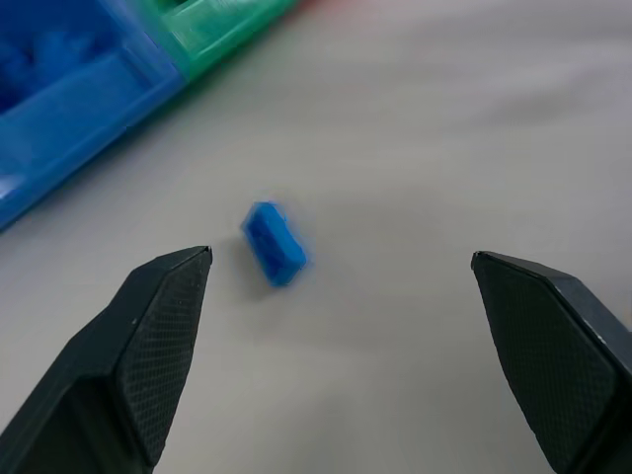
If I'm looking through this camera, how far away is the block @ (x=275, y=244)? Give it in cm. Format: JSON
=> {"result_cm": 15.2}
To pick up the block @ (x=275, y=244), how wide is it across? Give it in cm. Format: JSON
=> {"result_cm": 1.8}
